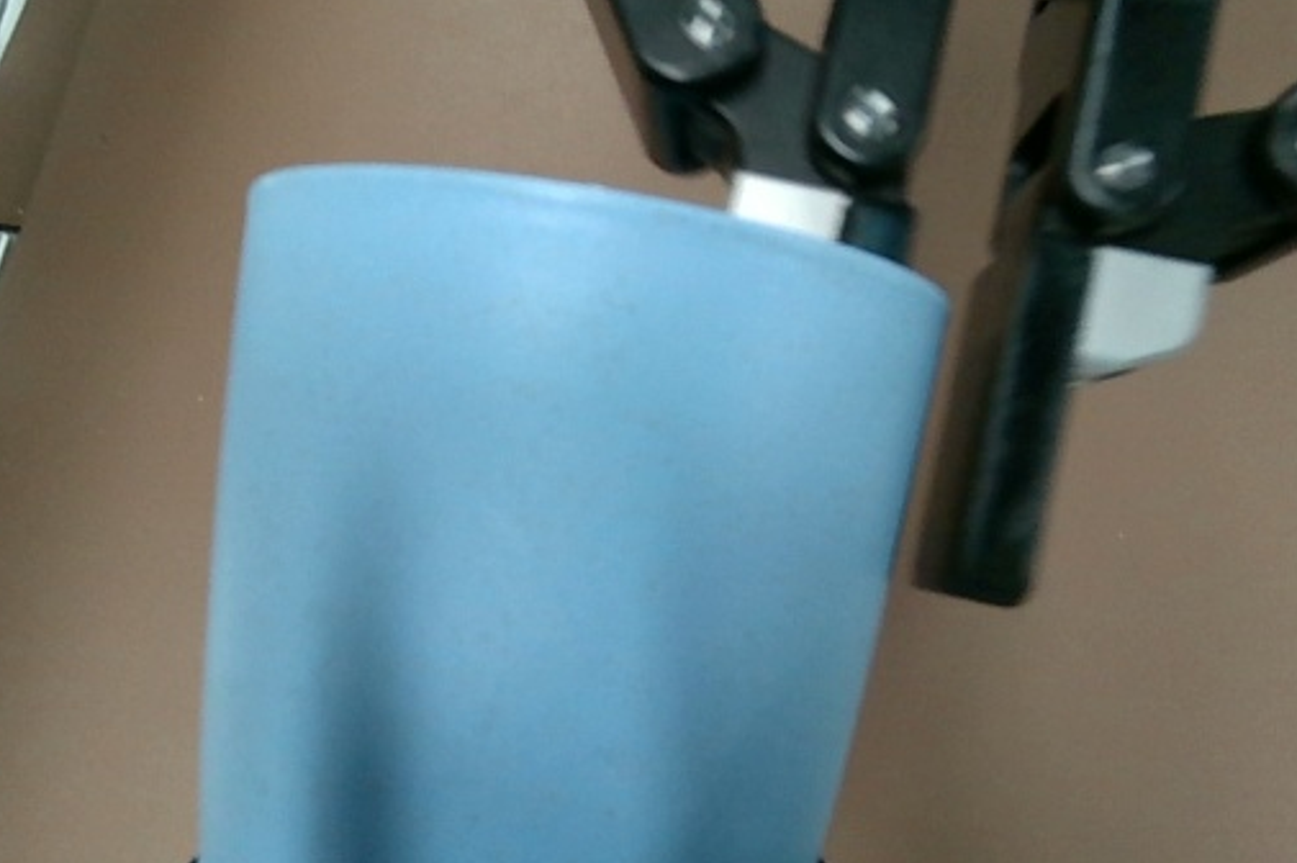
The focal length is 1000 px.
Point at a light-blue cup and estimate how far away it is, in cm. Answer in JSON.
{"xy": [563, 484], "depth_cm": 7.9}
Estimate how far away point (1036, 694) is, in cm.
47.2
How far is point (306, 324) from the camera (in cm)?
8.3
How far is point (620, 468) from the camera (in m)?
0.079
